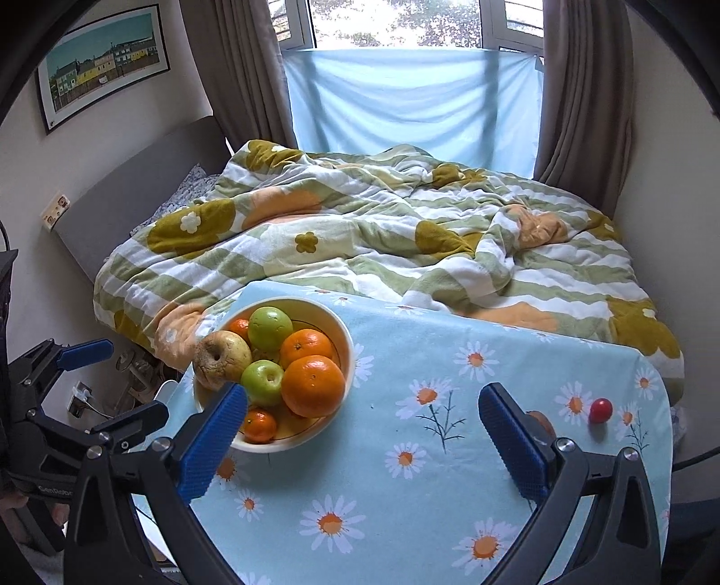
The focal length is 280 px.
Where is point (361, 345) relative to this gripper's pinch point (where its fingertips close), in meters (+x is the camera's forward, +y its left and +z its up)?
(0.209, 0.000, -0.010)

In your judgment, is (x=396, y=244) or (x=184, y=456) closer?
(x=184, y=456)

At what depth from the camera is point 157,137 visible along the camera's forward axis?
0.907 meters

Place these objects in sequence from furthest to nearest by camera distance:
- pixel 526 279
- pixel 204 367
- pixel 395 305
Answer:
pixel 526 279, pixel 395 305, pixel 204 367

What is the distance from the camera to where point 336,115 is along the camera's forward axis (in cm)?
123.7

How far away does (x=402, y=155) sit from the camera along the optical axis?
3.464 feet

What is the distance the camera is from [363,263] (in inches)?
27.37

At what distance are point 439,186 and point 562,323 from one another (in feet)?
2.328

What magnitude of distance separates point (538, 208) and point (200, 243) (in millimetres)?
1199

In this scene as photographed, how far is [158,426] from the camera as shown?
118 millimetres

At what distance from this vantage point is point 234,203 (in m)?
0.787

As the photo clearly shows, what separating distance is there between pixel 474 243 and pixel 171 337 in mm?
872

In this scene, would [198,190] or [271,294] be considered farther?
[198,190]

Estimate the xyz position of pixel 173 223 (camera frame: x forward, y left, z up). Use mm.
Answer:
(746, 629, 282)

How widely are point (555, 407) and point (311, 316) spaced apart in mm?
324

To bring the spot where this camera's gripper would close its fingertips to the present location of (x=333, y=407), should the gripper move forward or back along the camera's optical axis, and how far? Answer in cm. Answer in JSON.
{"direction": "forward", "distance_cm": 10.5}

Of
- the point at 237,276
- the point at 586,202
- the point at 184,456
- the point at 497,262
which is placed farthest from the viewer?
the point at 586,202

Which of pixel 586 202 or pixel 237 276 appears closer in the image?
pixel 237 276

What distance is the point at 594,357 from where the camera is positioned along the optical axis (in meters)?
0.274

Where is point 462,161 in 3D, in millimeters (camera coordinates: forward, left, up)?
(1233, -535, 766)

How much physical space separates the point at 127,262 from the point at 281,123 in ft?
3.375

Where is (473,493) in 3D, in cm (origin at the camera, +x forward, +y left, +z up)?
(20.9, -11.0, -18.2)

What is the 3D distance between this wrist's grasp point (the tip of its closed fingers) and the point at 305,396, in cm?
11.3

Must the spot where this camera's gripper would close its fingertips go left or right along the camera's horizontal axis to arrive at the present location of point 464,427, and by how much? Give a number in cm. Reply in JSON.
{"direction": "right", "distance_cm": 10.7}

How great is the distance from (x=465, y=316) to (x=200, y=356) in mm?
482

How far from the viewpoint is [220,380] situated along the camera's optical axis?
0.859ft

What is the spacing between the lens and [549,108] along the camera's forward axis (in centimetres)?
75.4
